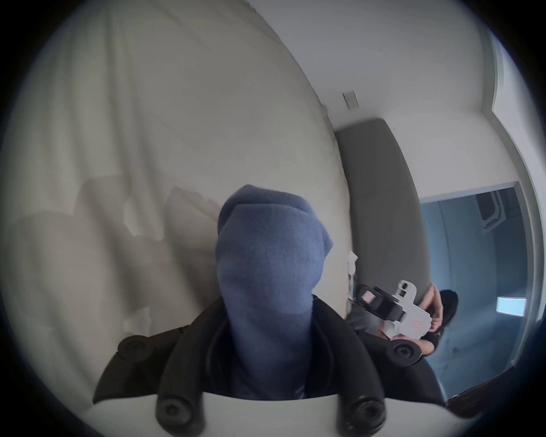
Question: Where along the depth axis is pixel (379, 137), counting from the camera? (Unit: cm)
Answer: Around 101.9 cm.

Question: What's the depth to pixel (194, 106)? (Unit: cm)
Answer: Roughly 14.9 cm from the viewpoint.

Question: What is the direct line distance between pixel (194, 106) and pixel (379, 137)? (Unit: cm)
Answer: ~139.3 cm

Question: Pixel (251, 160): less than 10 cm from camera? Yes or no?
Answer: No

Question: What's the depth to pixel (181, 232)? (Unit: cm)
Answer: 13.1 cm from the camera.

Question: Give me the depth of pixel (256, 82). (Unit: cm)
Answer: I'd estimate 27.4 cm.

